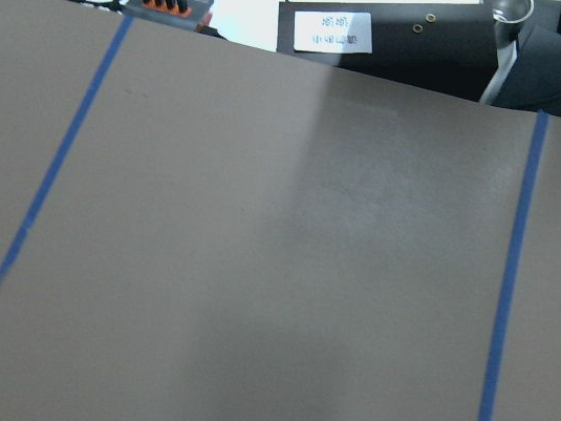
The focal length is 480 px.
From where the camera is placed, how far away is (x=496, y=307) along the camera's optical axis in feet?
1.238

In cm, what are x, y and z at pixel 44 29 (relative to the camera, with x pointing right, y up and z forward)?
(-23.2, 17.7, 49.0)

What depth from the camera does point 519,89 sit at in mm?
461

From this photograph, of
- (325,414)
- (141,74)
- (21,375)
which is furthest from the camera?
(141,74)

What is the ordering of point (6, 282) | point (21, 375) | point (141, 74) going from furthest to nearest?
point (141, 74), point (6, 282), point (21, 375)

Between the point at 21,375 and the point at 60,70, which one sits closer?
the point at 21,375

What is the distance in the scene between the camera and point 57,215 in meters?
0.425

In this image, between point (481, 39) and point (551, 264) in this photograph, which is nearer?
point (551, 264)

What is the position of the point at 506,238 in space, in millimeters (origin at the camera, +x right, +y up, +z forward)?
(187, -23, 394)

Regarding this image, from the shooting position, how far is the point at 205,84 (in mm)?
458

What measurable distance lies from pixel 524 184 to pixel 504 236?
53 millimetres

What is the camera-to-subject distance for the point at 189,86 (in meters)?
0.459

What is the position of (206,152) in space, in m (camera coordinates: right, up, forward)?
(-0.066, 0.051, 0.436)

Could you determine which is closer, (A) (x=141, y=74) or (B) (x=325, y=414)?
(B) (x=325, y=414)

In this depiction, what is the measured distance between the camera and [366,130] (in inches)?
17.08

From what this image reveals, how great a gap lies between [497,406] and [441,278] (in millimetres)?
103

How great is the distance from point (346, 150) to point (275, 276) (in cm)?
12.8

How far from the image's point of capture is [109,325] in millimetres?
391

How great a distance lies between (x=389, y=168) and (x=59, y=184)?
290 millimetres

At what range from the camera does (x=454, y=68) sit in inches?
19.53

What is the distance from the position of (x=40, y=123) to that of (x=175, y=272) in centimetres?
19.5

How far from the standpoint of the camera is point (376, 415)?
1.171ft

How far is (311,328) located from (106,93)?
0.287 meters
